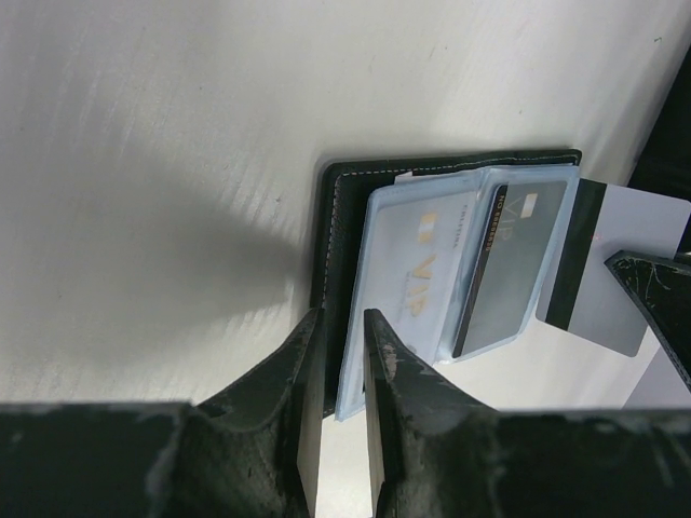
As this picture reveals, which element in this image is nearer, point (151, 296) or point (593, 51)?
point (151, 296)

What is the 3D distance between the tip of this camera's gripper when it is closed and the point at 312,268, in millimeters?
20

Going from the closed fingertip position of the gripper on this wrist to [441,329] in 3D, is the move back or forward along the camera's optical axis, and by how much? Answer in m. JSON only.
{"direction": "forward", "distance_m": 0.056}

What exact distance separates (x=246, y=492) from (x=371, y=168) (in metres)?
0.11

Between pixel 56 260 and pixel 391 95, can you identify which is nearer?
pixel 56 260

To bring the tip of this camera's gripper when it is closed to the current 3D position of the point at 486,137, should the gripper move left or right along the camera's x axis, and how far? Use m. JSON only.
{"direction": "right", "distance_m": 0.057}

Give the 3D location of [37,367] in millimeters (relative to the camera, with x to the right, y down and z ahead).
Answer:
(-74, 26, 111)

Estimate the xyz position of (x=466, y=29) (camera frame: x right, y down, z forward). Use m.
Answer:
(0.040, -0.076, 0.154)

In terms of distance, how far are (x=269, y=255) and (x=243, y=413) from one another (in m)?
0.07

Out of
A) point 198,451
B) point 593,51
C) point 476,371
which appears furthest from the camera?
point 476,371

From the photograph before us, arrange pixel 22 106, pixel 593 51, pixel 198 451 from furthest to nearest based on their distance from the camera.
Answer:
pixel 593 51 > pixel 22 106 > pixel 198 451

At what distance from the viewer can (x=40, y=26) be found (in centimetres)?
8.6

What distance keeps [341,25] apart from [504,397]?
27.9 centimetres

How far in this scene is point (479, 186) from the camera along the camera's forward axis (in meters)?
0.18

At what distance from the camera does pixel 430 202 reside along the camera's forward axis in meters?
0.16

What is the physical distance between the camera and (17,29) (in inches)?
3.31

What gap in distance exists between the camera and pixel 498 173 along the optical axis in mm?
187

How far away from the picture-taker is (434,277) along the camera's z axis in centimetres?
18.4

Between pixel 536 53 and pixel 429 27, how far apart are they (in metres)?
0.06

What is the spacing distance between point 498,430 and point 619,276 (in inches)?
8.84

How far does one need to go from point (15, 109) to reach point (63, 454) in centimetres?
8.3

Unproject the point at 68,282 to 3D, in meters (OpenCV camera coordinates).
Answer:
(-0.064, 0.005, 0.107)

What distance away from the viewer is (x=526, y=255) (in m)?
0.22

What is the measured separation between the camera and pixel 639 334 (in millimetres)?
229

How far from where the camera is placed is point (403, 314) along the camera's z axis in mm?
180

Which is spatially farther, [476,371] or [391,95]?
[476,371]

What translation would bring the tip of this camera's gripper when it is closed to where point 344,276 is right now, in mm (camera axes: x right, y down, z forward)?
(0, -13, 5)
